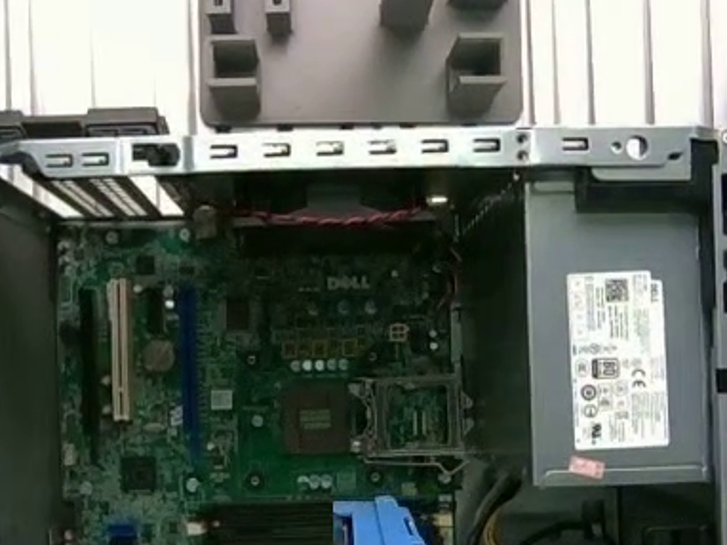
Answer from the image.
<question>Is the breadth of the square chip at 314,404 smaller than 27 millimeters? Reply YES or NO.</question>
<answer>NO</answer>
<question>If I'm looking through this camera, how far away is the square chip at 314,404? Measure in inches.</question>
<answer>about 18.4 inches</answer>
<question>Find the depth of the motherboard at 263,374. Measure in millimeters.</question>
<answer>about 468 millimeters</answer>
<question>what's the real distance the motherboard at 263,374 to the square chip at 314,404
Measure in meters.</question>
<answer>about 0.037 meters</answer>
